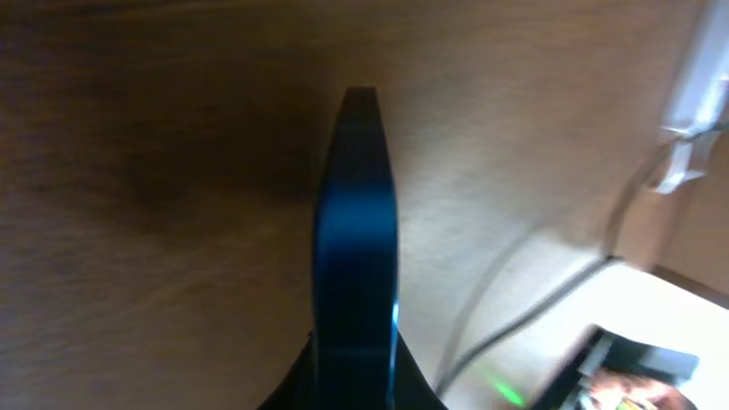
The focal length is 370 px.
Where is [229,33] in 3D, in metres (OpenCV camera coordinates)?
(-0.030, -0.038, 0.081)

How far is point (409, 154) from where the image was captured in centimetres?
13.5

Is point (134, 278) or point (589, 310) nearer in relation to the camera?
point (134, 278)

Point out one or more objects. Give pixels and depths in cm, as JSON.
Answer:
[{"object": "phone", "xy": [624, 370], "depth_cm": 50.5}]

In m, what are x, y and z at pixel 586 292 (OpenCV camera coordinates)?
(0.248, 0.097, 0.414)

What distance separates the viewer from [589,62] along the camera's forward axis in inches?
7.99

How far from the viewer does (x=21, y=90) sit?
0.063 m

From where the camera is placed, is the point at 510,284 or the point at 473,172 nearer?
the point at 473,172

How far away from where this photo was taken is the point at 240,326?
0.373 ft

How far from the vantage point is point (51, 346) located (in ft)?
0.267

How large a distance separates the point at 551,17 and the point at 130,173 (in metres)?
0.175

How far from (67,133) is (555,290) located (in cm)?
35.4

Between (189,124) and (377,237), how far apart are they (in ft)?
0.177

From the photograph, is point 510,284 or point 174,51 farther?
point 510,284

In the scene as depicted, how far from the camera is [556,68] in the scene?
181 millimetres

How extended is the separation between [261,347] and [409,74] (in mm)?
102

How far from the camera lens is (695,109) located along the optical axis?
346 millimetres

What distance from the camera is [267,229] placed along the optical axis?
0.107m
